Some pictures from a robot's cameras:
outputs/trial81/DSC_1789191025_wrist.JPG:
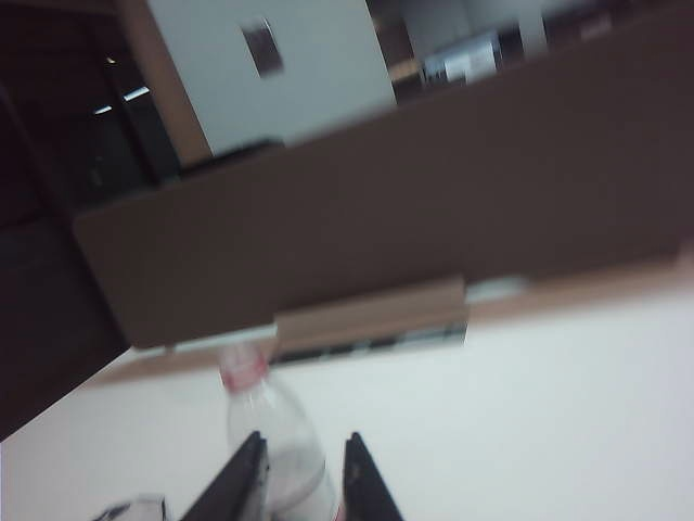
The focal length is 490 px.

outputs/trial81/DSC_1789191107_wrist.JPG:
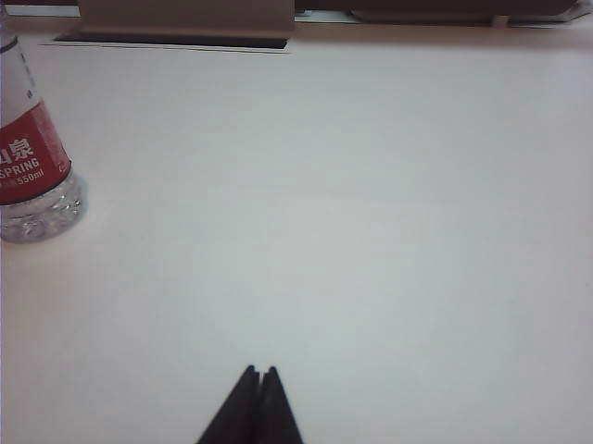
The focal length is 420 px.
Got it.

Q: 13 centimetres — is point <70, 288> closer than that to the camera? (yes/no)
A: no
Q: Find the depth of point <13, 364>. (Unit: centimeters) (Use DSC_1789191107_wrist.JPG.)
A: roughly 22.7 centimetres
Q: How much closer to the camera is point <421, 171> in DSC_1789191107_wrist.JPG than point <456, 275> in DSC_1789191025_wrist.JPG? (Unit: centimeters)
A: 48.2 centimetres
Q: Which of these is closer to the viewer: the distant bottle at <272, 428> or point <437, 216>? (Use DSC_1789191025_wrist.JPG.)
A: the distant bottle at <272, 428>
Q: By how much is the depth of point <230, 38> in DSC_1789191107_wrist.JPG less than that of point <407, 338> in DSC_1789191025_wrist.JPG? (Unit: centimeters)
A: 14.0 centimetres
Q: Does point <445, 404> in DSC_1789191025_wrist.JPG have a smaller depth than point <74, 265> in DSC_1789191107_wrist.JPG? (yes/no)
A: no
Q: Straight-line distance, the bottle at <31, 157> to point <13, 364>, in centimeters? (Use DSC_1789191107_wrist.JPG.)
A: roughly 12.7 centimetres
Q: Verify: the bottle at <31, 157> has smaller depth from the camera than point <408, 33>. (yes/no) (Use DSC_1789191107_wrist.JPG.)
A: yes
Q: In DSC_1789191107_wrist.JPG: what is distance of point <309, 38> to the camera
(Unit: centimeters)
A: roughly 65.6 centimetres
